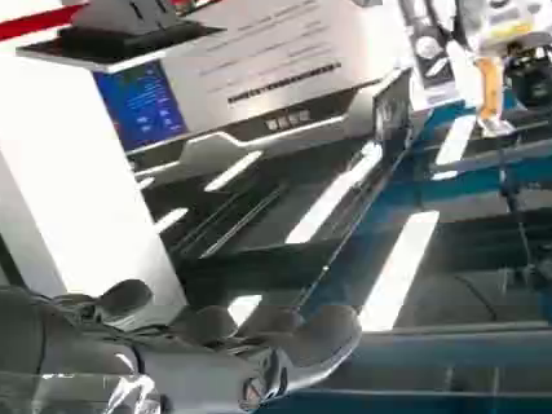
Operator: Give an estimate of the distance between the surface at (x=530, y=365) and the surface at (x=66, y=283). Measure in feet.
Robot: Around 8.1 ft.
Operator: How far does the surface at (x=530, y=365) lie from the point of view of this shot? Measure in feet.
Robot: Around 7.7 ft.
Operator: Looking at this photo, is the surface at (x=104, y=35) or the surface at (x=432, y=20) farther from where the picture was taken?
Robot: The surface at (x=432, y=20).
